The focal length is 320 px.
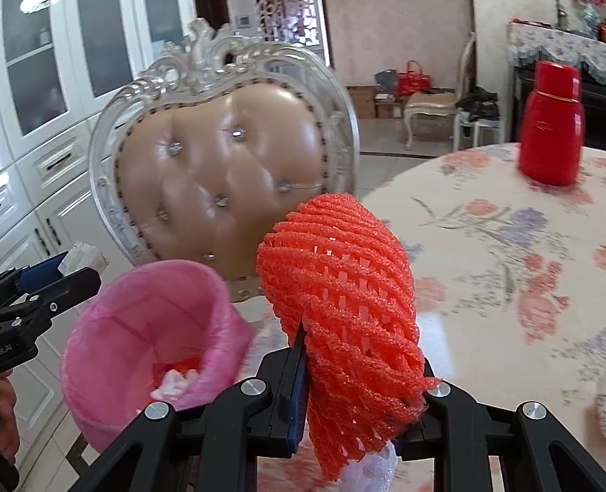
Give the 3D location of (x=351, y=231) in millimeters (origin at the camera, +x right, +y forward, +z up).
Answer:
(20, 129, 6)

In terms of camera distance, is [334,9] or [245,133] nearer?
[245,133]

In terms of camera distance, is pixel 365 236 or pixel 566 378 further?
pixel 566 378

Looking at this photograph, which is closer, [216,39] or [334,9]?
[216,39]

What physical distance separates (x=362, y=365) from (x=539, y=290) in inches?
12.85

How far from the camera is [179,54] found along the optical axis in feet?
1.632

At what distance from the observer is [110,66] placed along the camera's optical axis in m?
1.078

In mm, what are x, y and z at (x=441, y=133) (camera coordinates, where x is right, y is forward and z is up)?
(1338, 2766, 1129)

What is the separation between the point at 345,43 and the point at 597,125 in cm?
313.5

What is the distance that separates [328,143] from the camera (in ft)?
1.830

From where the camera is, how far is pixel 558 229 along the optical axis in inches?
14.05

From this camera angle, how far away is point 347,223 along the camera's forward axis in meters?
0.133

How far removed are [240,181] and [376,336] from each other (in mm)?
511

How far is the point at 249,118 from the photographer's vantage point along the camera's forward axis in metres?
0.529

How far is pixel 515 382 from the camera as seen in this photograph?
0.213m

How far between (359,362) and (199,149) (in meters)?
0.537

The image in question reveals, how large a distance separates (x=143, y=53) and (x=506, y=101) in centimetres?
250.6

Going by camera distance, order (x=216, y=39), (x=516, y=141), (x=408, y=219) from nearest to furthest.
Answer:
(x=408, y=219) → (x=216, y=39) → (x=516, y=141)

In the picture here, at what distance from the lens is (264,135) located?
537 mm

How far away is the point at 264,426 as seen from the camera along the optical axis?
0.068 metres

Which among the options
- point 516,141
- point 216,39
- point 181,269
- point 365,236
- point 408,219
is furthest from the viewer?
point 516,141

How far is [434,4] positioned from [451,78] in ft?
3.186

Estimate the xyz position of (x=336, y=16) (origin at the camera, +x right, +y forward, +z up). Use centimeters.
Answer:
(33.2, 328.0, 295.3)
